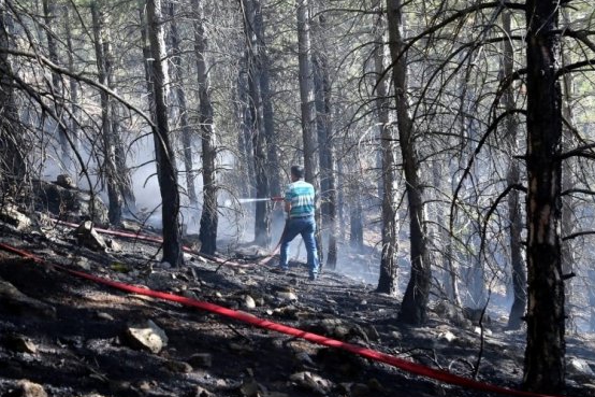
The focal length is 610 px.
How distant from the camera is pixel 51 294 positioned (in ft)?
16.3

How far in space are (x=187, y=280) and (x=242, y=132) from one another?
12.3 meters

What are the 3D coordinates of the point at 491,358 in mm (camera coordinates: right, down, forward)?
(2155, 1785, 7029)

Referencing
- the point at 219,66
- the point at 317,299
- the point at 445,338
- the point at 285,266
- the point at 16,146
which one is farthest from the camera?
the point at 219,66

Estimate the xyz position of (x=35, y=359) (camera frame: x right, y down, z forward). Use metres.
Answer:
(-1.60, 0.99, 3.69)

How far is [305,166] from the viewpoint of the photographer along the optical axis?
15.9 meters

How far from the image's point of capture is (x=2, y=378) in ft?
10.9

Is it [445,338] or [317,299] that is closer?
[445,338]

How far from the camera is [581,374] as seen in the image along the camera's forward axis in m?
6.83

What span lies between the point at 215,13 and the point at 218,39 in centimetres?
100

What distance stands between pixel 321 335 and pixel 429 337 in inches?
103

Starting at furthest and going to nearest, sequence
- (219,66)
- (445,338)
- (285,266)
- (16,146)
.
(219,66), (285,266), (445,338), (16,146)

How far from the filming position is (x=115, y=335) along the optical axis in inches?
176

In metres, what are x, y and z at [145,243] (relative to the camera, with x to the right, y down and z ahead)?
(-2.75, 0.82, 10.96)

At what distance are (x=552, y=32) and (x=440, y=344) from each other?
4.32m

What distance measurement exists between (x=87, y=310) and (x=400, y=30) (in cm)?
600

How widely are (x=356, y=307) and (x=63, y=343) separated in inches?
253

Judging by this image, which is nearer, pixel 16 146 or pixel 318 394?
pixel 16 146

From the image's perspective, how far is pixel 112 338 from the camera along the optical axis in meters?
4.38

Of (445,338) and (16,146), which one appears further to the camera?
(445,338)

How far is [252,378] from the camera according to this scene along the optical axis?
4.33 m

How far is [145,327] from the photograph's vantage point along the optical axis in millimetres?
4626

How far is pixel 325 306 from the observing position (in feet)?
31.3
